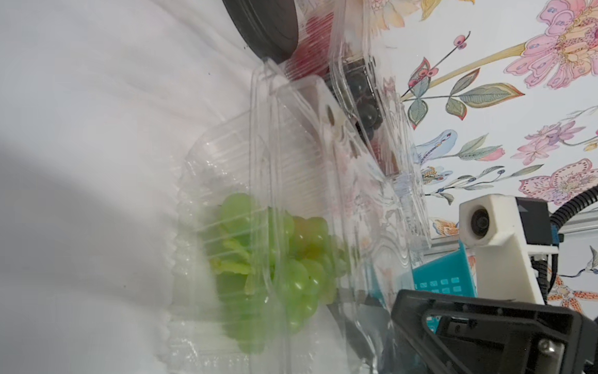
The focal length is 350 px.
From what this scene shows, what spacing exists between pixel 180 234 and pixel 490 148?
23.28 inches

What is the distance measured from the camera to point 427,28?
16.85 inches

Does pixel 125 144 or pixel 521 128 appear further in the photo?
pixel 521 128

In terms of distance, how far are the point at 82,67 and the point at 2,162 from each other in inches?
1.83

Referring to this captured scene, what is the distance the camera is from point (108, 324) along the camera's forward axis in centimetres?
11.0

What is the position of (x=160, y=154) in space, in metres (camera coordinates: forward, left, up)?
(0.150, 0.061, 0.013)

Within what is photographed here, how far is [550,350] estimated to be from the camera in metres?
0.150

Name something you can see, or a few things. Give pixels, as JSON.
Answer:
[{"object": "clear clamshell container", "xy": [220, 166]}]

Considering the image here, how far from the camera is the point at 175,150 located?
15.9cm

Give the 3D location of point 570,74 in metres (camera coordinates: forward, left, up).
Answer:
(0.483, -0.355, 0.137)

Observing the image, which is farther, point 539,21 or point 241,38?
point 539,21

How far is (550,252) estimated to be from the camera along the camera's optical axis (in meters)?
0.223

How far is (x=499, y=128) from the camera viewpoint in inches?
22.16

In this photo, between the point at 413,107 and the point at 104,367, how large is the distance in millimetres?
506

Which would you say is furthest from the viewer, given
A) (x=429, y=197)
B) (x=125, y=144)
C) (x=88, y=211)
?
(x=429, y=197)

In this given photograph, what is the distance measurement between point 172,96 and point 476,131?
0.527 meters

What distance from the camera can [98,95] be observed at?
128 millimetres

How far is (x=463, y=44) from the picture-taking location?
445mm
